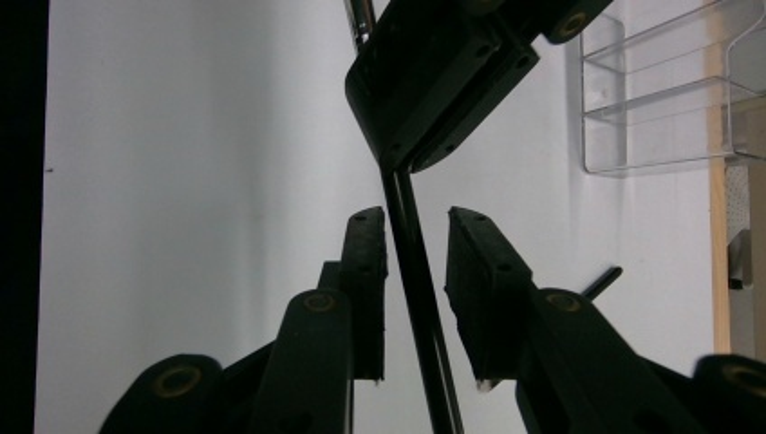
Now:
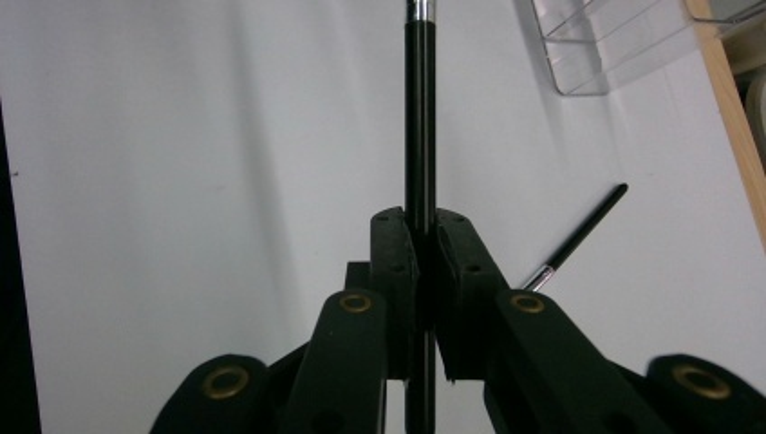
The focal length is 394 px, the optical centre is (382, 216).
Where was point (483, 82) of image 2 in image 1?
[522, 147]
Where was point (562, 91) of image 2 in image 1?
[588, 168]
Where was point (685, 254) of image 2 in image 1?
[653, 340]
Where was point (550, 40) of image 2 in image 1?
[589, 117]
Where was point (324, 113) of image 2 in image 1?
[372, 153]
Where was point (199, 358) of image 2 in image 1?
hidden
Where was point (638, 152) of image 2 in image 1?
[637, 239]
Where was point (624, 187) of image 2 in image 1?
[619, 270]
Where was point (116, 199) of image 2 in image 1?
[149, 213]
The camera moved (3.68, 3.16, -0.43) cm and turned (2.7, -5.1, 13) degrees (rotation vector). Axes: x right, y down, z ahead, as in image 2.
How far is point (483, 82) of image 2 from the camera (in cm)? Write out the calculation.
Same point in image 1: (522, 147)
Lens distortion: small
With the camera's turn undone = (522, 147) rotated by (-2.7, 5.1, -13) degrees = (543, 129)
Shift in x = 543 - 483 = 60 px
Pixels from centre = 543 - 382 = 161 px
Depth = (focal length * move right - pixels from centre * move ahead) / shift = (394 * 3.68 - 161 * (-0.43)) / 60 = (1449.92 - (-69.23)) / 60 = 1519.15 / 60 = 25.3 cm
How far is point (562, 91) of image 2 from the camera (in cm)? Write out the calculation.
Same point in image 1: (588, 168)
Lens distortion: small
With the camera's turn undone = (588, 168) rotated by (-2.7, 5.1, -13) degrees = (618, 134)
Shift in x = 618 - 562 = 56 px
Pixels from centre = 618 - 382 = 236 px
Depth = (focal length * move right - pixels from centre * move ahead) / shift = (394 * 3.68 - 236 * (-0.43)) / 56 = (1449.92 - (-101.48)) / 56 = 1551.4 / 56 = 27.7 cm
